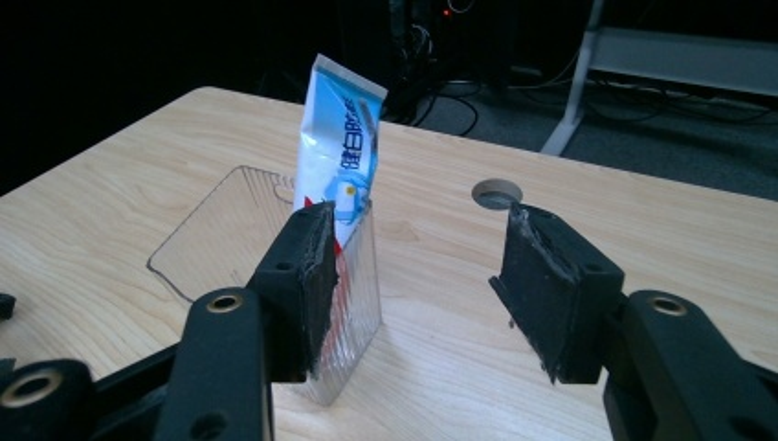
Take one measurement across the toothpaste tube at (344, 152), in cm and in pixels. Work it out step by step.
Real size ≈ 4.2 cm
Endpoints: (300, 147), (377, 157)
Size in pixels = √((377 - 300)² + (157 - 147)²) = 78 px
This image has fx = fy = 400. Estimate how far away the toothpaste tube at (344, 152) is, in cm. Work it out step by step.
Depth = focal length · real size / size in pixels = 400 · 4.2 / 78 = 21.5 cm
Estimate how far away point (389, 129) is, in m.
0.508
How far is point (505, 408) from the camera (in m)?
0.251
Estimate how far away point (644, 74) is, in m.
1.322
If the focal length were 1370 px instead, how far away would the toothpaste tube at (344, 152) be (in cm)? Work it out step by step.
Depth = focal length · real size / size in pixels = 1370 · 4.2 / 78 = 73.8 cm
